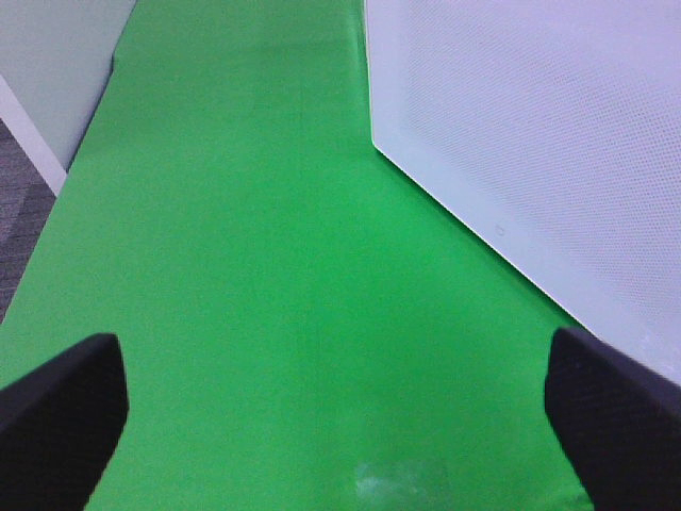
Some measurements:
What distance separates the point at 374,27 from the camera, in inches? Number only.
17.5
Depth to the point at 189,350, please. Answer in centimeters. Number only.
42.5
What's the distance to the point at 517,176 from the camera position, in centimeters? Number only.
37.9
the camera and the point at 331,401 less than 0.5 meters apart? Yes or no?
Yes
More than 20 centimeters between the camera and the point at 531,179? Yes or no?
Yes
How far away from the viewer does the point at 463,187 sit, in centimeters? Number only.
44.7
